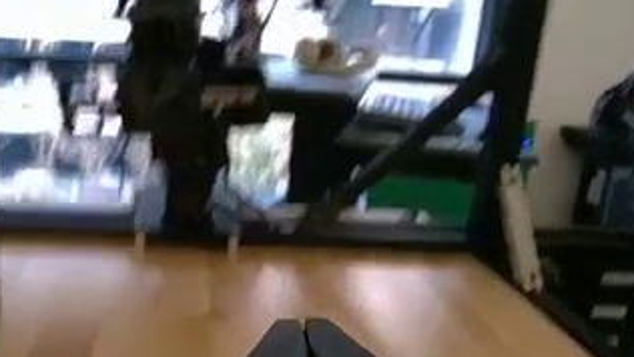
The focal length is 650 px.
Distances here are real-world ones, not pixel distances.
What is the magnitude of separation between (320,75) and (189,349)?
0.91m

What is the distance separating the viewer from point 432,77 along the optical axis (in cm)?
359.6

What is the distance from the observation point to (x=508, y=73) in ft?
2.51

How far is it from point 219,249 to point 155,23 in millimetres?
281

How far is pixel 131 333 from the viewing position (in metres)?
0.52

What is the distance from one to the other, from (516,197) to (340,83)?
22.99 inches

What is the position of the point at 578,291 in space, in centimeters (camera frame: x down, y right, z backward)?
(14.3, 32.2, -84.3)

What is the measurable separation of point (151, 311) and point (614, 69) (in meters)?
3.16

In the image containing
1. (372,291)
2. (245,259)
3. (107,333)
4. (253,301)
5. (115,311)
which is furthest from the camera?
(245,259)

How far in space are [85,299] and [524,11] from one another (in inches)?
21.75

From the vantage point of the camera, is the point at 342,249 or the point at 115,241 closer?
the point at 115,241

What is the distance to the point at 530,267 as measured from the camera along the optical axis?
29.19 inches

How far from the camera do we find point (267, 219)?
0.79 meters

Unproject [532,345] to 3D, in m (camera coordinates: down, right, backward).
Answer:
(0.149, 0.188, -0.588)

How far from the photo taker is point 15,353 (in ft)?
1.53

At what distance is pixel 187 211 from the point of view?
74.6cm

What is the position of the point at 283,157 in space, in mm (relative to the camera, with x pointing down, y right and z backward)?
(-38, -67, -1235)

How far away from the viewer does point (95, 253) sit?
69.2cm

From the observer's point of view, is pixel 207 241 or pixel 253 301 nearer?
pixel 253 301

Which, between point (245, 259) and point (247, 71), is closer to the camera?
point (247, 71)

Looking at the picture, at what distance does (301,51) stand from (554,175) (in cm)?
240.9

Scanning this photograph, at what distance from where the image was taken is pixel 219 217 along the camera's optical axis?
0.76 metres

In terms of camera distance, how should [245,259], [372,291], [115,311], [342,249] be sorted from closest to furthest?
[115,311]
[372,291]
[245,259]
[342,249]
